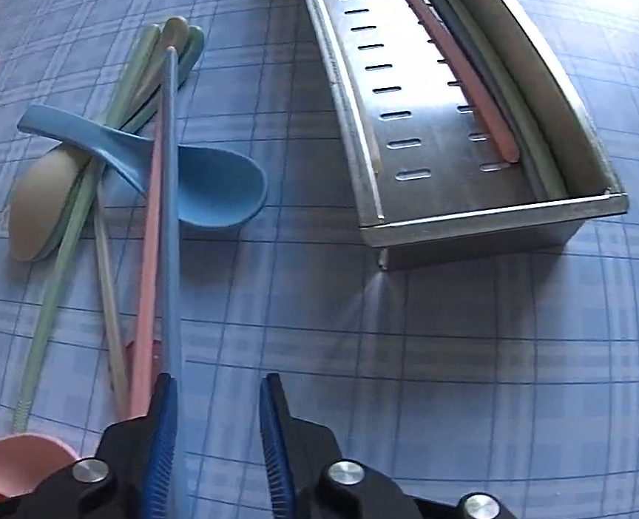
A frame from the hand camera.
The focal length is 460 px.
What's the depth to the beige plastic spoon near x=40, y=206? about 17.7 cm
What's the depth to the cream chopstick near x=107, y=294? about 17.3 cm
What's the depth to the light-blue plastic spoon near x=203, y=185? about 18.1 cm
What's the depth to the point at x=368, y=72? about 21.1 cm
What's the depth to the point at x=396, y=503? about 7.1 cm
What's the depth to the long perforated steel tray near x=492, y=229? about 13.3 cm
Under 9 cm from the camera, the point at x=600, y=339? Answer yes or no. no
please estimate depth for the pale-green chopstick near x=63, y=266 about 17.7 cm
